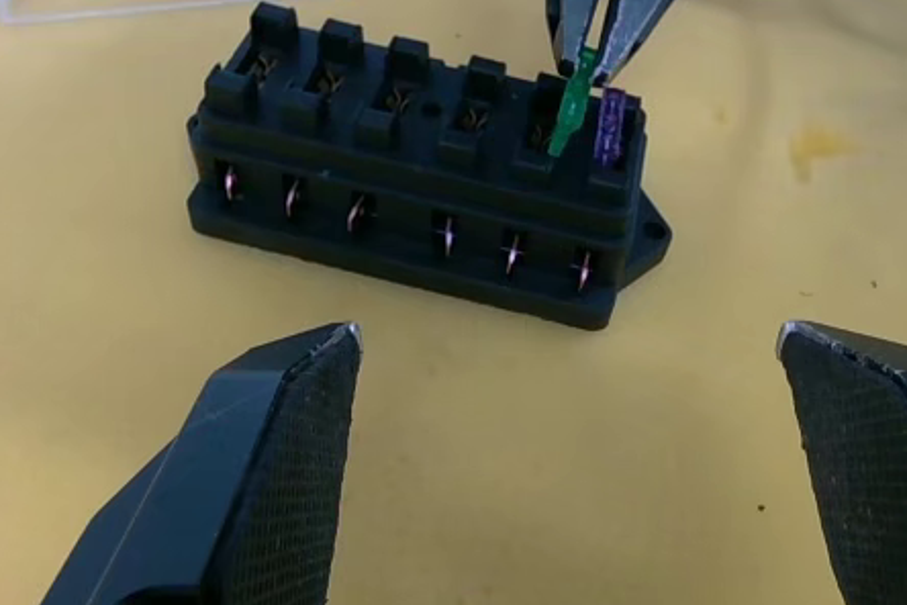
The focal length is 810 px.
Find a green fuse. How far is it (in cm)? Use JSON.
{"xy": [564, 125], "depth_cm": 16.0}
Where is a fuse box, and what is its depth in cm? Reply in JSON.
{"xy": [423, 172], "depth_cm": 16.1}
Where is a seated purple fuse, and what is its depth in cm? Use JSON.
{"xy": [611, 125], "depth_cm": 16.0}
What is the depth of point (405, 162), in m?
0.16
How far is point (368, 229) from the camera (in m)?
0.17
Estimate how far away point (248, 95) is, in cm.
16.4
